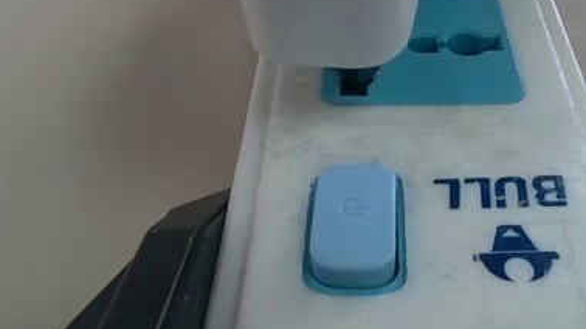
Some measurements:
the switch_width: 1.2 cm.
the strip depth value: 7.8 cm.
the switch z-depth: 8.1 cm.
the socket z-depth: 11.0 cm.
